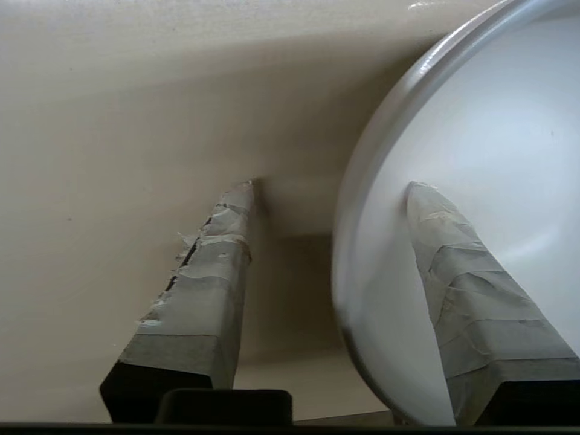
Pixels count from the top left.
Query: So how far away from us is pixel [64, 343] in this picture? Answer in a sentence.
Result: The camera is 16.1 centimeters from pixel [64, 343].
Query: I want to know how far pixel [34, 353] is from the camera. Tell me briefly.
Result: Roughly 16.3 centimeters from the viewpoint.
Query: What's the z-distance of pixel [87, 338] from the camera? Tell me briefly.
Result: Roughly 16.0 centimeters.
Query: Is it more than 40 centimeters from the camera to pixel [17, 362]? Reply YES or NO.
Result: NO.
Query: Depth of pixel [52, 331] from the viewer? Answer in a sentence.
Result: It's 15.8 centimeters away.
